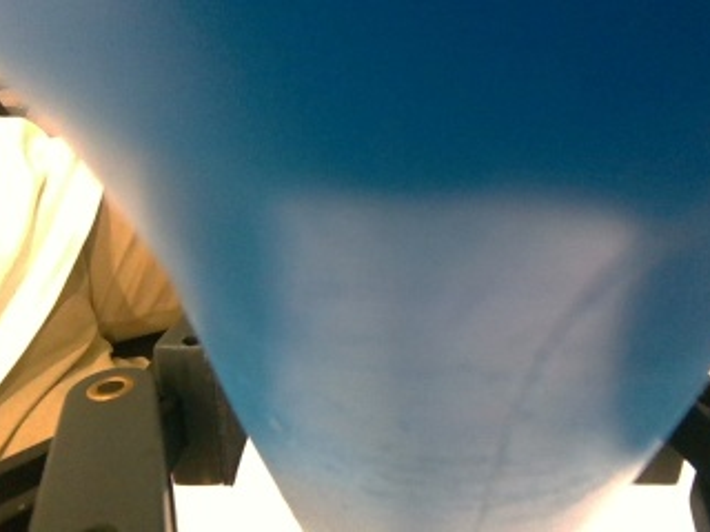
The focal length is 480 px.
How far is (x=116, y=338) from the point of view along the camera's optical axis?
393 millimetres

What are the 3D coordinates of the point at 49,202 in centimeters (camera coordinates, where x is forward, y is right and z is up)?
(34.2, -21.7, 4.5)

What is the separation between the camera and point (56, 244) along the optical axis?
0.331m

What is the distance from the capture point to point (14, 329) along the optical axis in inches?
11.36

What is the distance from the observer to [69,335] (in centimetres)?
32.1

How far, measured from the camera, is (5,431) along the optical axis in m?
0.254

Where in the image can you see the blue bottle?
(444, 242)

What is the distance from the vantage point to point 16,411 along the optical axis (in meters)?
0.264

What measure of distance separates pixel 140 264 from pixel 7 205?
97 mm

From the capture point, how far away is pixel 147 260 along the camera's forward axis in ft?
1.259

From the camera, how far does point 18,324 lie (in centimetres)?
29.1

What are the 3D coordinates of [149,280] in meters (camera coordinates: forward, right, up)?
(0.386, -0.164, -0.012)

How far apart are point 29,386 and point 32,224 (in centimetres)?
11.0
